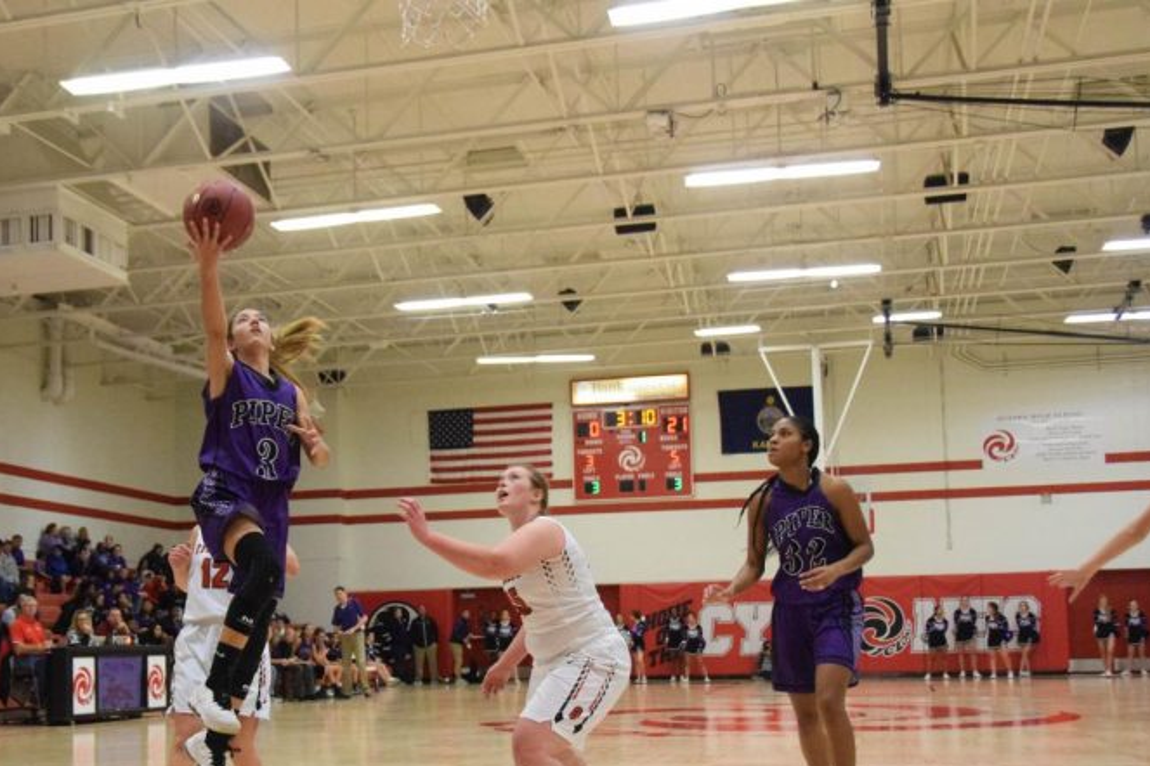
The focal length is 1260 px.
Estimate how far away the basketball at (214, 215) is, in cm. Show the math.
Edge pixels: (181, 215), (255, 215)
Real size ~ 25.9 cm
Size in pixels = 255 - 181 = 74 px
Distance = focal length * real size / size in pixels = 1260 * 25.9 / 74 = 441.0 cm
